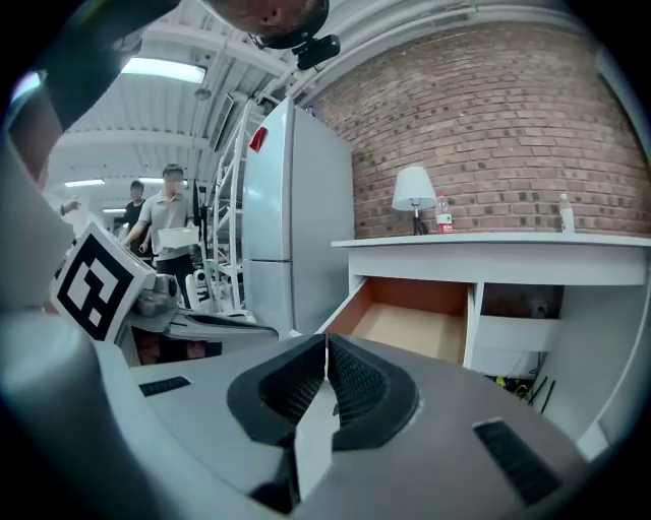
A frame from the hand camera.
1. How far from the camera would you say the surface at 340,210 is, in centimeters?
~85.1 centimeters
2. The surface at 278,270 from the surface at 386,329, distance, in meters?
~0.437 meters
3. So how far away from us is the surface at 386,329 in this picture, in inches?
~14.9 inches
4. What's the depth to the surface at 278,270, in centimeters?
~59.1 centimeters
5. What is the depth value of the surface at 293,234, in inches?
~24.1 inches
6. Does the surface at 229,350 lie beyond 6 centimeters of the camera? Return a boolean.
true
